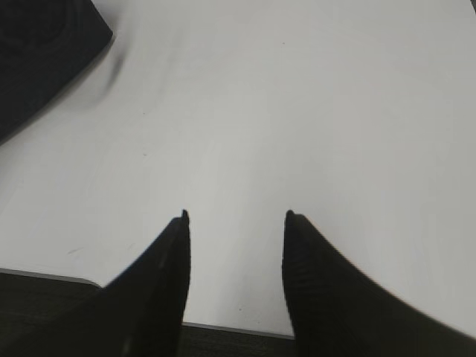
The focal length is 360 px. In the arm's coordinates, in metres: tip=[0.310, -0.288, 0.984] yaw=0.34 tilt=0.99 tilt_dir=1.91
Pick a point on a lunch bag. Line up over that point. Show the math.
Lunch bag: at (44, 52)
Going straight down, the gripper lands at: (230, 337)
Error right in the image: about -0.201 m
Error up in the image: about 0.276 m
Image right, in the arm's axes = (cos(yaw), sin(yaw)) = (cos(0.34), sin(0.34)) = (0.943, 0.333)
Image up, in the arm's axes = (-sin(yaw), cos(yaw)) = (-0.333, 0.943)
Move = error right * image right + error up * image up = -0.201 * (0.943, 0.333) + 0.276 * (-0.333, 0.943) = (-0.281, 0.193) m
Target = tip + move = (0.310, -0.288) + (-0.281, 0.193) = (0.029, -0.095) m
Distance to move = sqrt((-0.281)^2 + 0.193^2) = 0.341 m
Lined up already (within 0.02 m)? 0.341 >= 0.02, so no
